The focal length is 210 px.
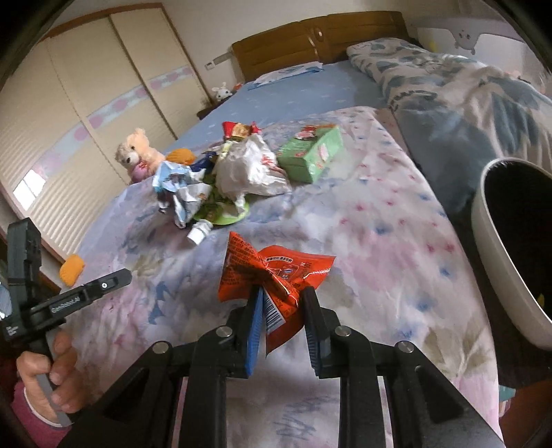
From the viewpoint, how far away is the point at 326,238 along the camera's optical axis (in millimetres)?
160

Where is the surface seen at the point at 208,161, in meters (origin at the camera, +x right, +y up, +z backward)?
(-0.085, 0.088, -0.229)

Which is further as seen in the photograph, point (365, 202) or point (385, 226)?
point (365, 202)

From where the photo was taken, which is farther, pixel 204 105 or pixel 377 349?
pixel 204 105

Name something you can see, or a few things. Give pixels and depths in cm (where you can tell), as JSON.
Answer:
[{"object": "blue sheet", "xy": [311, 90], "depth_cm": 86.8}, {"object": "wardrobe", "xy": [86, 103]}, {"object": "wooden headboard", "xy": [311, 38]}, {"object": "patterned duvet", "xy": [466, 86]}, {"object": "red wrapper", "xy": [276, 272]}]

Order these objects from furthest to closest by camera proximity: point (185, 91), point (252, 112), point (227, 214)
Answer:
point (185, 91)
point (252, 112)
point (227, 214)

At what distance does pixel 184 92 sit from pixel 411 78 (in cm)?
233.8

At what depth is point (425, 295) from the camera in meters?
0.103

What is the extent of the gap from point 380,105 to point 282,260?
65.4 cm

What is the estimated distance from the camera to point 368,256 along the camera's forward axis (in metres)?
0.137

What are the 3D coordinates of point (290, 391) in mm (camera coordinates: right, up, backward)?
(6, -87, -96)

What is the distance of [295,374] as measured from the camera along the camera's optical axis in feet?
0.337

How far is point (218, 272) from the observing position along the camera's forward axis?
17.8 centimetres

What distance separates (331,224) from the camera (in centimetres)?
16.7

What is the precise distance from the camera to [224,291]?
0.128 metres

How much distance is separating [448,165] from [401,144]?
81 mm

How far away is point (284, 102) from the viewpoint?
0.818 m

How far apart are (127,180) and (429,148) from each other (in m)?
1.816
